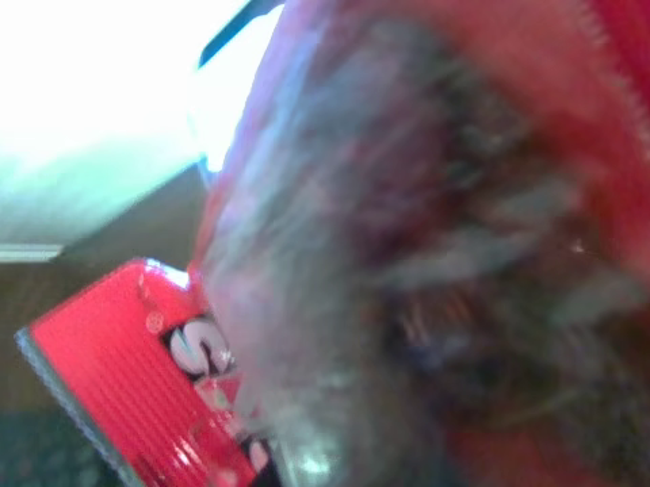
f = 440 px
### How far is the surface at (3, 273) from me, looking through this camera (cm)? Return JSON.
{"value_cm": 62.7}

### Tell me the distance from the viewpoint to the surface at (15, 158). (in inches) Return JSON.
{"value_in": 15.3}

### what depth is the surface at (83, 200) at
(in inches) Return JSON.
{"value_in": 19.6}

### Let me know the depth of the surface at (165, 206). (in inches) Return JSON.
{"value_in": 18.7}

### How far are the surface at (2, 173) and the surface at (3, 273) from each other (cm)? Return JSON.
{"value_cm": 27.5}

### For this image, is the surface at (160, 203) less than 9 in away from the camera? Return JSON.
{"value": false}

